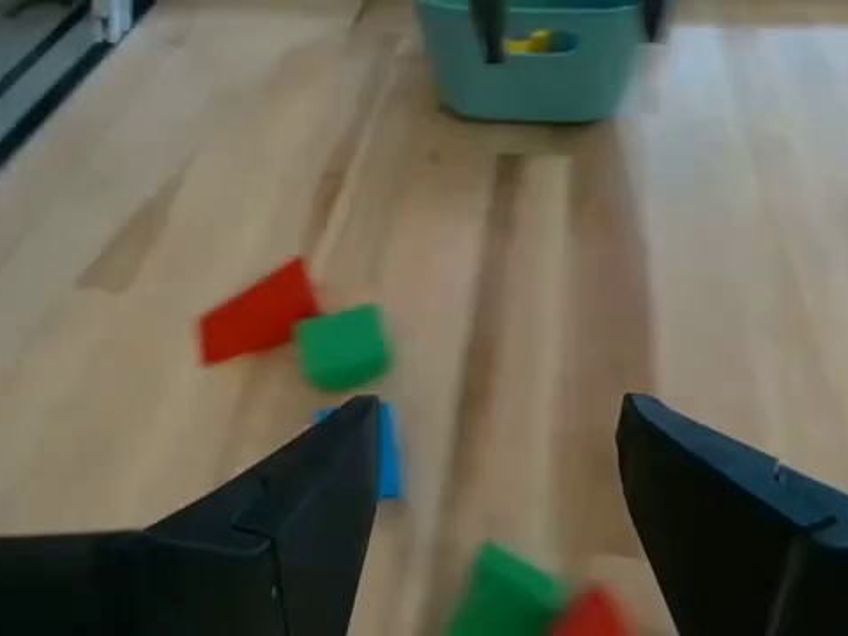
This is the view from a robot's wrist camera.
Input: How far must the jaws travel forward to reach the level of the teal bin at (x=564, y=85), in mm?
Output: 269 mm.
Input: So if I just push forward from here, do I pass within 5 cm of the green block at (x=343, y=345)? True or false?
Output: False.
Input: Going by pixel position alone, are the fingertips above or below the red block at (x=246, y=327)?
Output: Below.
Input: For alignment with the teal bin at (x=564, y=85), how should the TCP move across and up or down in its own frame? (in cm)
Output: Right by 5.5 cm and up by 6.6 cm.
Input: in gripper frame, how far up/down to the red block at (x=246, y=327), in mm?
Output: Down by 43 mm.
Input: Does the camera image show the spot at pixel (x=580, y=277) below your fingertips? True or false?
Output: False.
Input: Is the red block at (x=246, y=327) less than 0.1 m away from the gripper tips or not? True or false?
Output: False.
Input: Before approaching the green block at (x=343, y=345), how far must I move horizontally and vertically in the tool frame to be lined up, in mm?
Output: Left by 58 mm and down by 43 mm.
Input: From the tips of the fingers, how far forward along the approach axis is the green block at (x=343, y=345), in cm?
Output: 13.6 cm.
